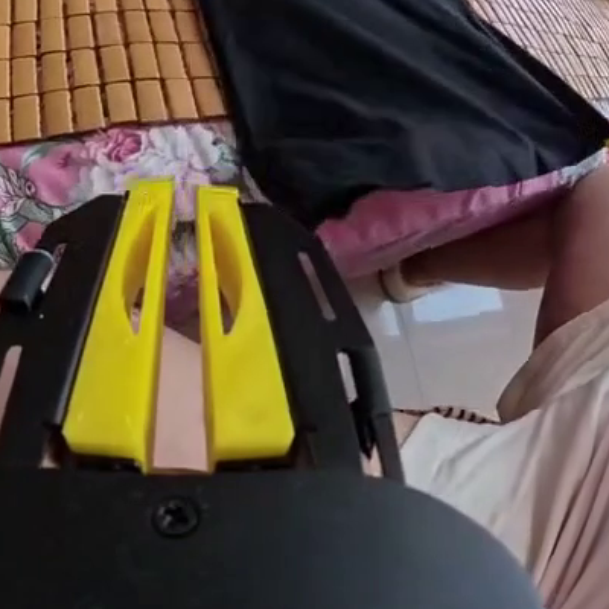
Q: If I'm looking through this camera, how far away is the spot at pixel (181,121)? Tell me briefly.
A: The camera is 29.0 centimetres from the spot at pixel (181,121).
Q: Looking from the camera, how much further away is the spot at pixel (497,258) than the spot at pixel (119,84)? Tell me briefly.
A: Something like 44.5 centimetres.
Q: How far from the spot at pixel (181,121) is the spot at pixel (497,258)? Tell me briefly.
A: approx 60.3 centimetres
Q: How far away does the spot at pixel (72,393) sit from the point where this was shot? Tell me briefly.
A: 6.7 centimetres, roughly.
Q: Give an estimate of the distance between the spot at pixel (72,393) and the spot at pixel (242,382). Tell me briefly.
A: It's about 3.0 centimetres.
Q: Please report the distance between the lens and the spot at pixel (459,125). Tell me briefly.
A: It's 40.5 centimetres away.
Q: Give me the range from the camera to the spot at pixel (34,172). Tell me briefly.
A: About 24.5 centimetres.
